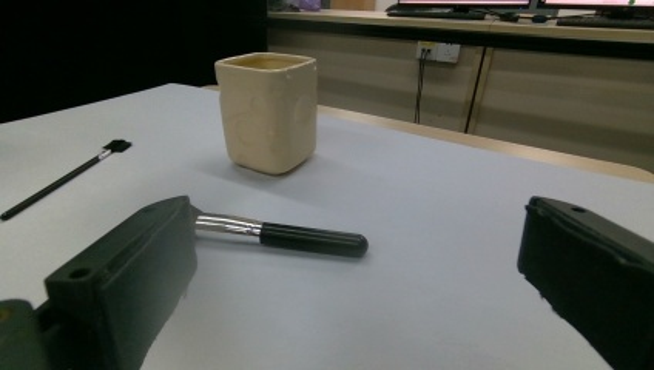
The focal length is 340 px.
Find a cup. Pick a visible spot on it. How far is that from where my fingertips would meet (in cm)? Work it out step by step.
Where the fingertips would meet: pixel (352, 210), depth ≈ 11.2 cm
Cup: pixel (266, 80), depth ≈ 29.9 cm
Forward = object depth - fingertip depth = 29.9 - 11.2 = 18.7 cm
Right of the fingertips ≈ -6.2 cm
Down from the fingertips ≈ -10.2 cm
Distance = sqrt(forward^2 + right^2 + down^2) = sqrt(18.7^2 + (-6.2)^2 + (-10.2)^2) = 22.2 cm
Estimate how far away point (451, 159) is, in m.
0.395
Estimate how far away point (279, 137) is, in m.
0.328
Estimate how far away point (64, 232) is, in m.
0.271
